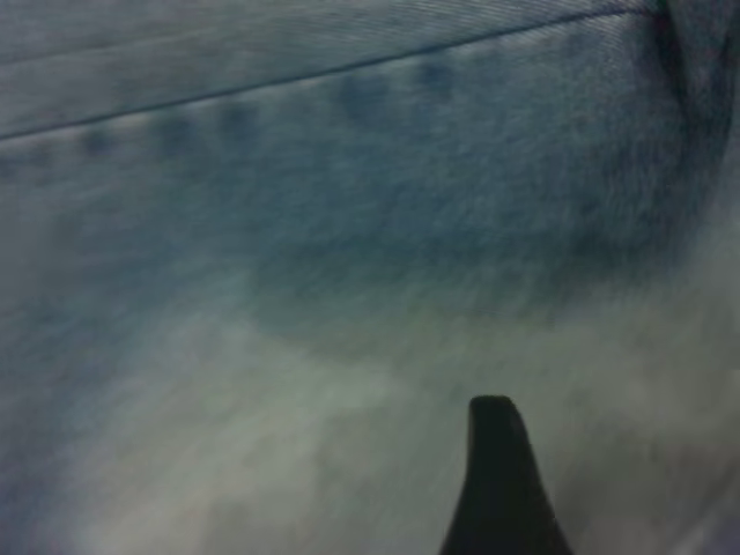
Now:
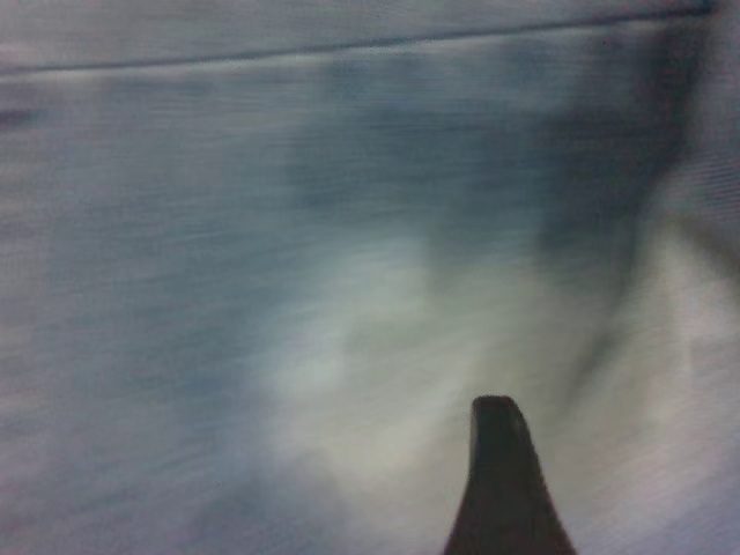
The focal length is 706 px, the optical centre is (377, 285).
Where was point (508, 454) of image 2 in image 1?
on the gripper
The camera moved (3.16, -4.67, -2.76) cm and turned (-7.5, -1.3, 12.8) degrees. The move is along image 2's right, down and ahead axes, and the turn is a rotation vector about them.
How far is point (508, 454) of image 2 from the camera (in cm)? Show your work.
In image 1: it moves with the camera, so can't triangulate
Depth by eye ≈ 10.3 cm
